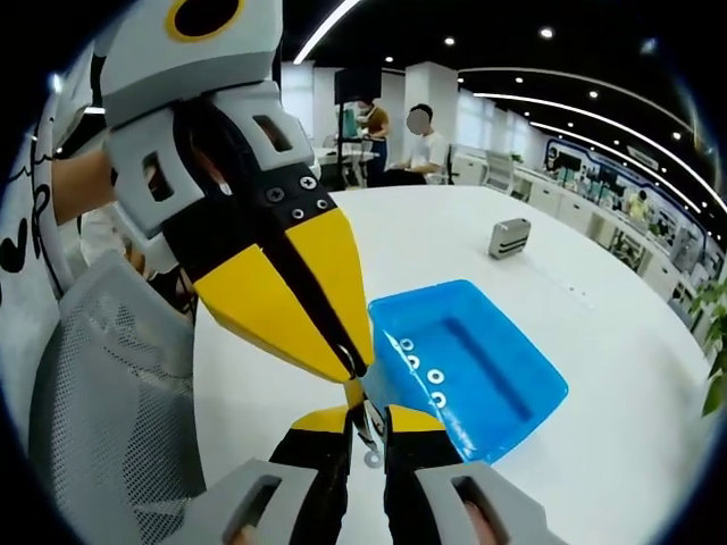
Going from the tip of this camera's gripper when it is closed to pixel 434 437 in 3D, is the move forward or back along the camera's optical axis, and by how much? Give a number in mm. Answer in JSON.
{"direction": "back", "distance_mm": 55}

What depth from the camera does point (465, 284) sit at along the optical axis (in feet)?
0.817

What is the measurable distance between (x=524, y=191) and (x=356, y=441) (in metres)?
3.035

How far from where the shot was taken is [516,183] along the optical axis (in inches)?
88.49

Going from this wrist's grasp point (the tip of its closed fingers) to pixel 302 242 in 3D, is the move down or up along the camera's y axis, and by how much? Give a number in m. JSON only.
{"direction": "up", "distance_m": 0.075}

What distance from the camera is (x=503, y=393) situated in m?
0.190

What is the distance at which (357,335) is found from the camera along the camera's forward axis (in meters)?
0.069

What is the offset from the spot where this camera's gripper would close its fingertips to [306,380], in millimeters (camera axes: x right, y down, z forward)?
(-61, 25, 83)

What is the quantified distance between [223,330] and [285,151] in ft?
0.834

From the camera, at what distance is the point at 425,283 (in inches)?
13.31

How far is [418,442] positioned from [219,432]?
0.185m

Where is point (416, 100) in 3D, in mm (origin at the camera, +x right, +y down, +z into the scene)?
(776, -2959, 2861)

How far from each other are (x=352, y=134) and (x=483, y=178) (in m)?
1.849

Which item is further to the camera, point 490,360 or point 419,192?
point 419,192

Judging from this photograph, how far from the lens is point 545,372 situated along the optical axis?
0.155 meters

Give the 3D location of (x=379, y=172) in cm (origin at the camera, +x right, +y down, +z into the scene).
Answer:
(13.3, -119.6, 226.2)

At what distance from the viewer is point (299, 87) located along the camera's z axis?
3090 millimetres

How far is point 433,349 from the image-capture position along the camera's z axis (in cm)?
24.1

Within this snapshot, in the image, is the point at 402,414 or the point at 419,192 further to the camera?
the point at 419,192

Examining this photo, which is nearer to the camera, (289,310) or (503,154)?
(289,310)

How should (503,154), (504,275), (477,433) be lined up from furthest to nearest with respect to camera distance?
(503,154)
(504,275)
(477,433)

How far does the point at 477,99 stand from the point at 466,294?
563.4 cm

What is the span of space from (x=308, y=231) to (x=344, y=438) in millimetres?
70

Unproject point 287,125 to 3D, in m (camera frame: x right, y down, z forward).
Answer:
(-0.030, -0.063, 0.073)

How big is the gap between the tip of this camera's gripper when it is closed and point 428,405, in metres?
0.050

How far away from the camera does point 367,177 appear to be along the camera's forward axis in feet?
7.403

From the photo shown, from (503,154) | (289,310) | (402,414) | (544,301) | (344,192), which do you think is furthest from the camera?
(503,154)
